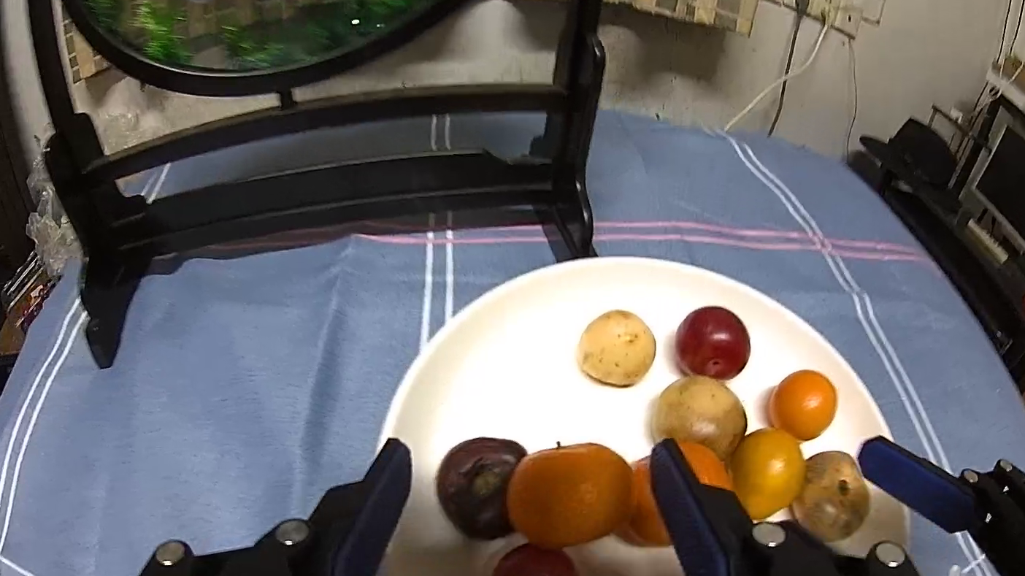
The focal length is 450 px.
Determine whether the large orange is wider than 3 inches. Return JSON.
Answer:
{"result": false}
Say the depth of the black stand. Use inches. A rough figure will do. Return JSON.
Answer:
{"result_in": 10}
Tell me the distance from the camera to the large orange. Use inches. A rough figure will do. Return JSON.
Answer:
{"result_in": 5}
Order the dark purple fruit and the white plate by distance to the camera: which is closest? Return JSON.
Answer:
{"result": "dark purple fruit"}
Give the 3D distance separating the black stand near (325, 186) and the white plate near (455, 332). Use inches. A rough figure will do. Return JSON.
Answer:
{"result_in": 5}
